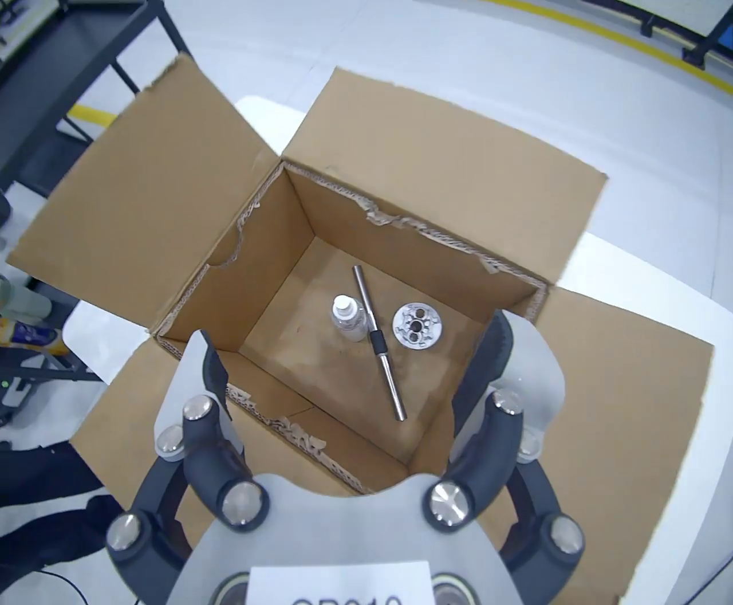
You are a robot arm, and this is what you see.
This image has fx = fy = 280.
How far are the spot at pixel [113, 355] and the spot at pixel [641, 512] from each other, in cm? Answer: 63.9 cm
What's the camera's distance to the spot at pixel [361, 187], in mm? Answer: 287 mm
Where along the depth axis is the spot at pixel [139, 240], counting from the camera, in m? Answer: 0.249 m
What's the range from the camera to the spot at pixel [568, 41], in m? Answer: 1.313 m
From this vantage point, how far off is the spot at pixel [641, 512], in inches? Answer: 6.8 in
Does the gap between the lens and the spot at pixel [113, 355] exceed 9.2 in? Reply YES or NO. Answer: YES
